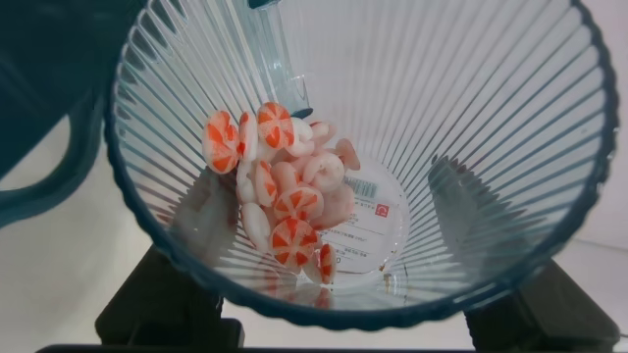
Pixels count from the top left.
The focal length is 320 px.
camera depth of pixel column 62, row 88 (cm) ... 11.8
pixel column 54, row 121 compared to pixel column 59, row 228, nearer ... pixel column 54, row 121
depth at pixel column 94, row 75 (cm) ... 12.2
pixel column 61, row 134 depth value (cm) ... 11.3
